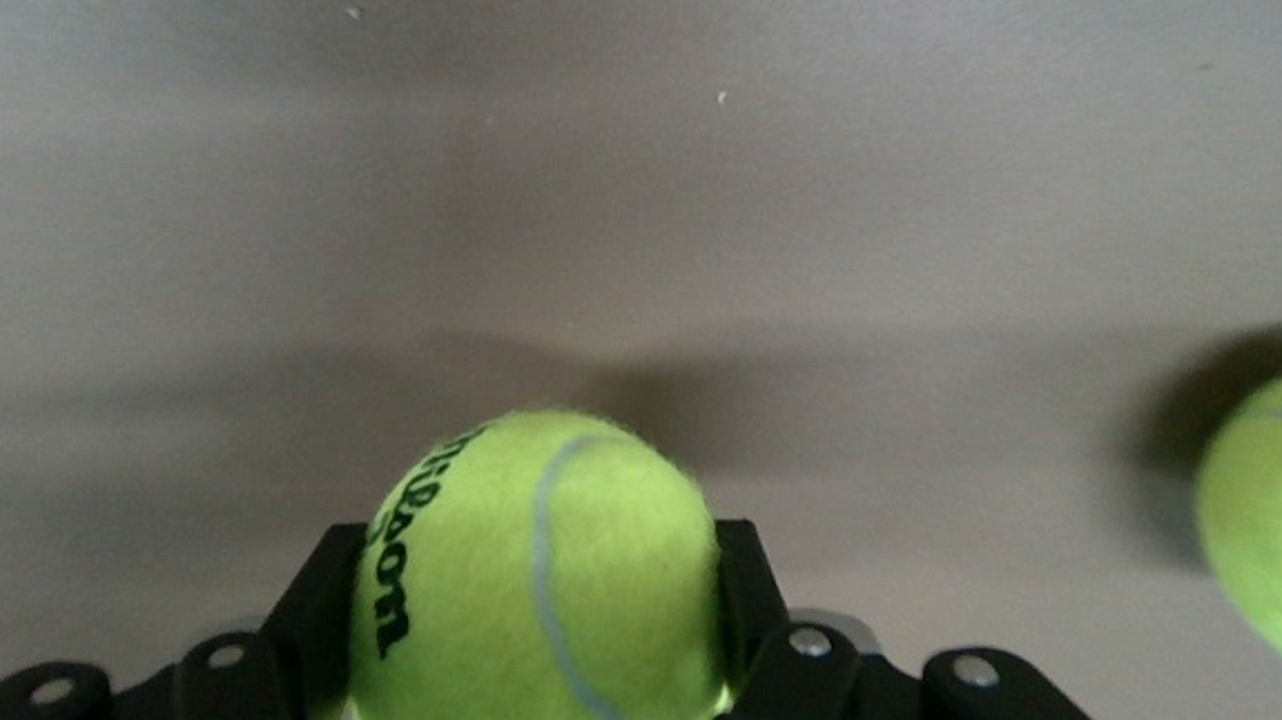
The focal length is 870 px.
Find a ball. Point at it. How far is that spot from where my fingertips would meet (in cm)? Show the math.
Where the fingertips would meet: at (541, 558), depth: about 16.4 cm
Ball: at (536, 625), depth: about 12.2 cm
Ahead = object depth - fingertip depth = 12.2 - 16.4 = -4.2 cm
Right of the fingertips: about 0.2 cm
Down from the fingertips: about -0.6 cm
Straight-line distance = sqrt(ahead^2 + right^2 + down^2) = sqrt((-4.2)^2 + 0.2^2 + (-0.6)^2) = 4.2 cm
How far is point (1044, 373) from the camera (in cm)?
18.9
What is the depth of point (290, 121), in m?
0.174
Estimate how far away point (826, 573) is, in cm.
21.0
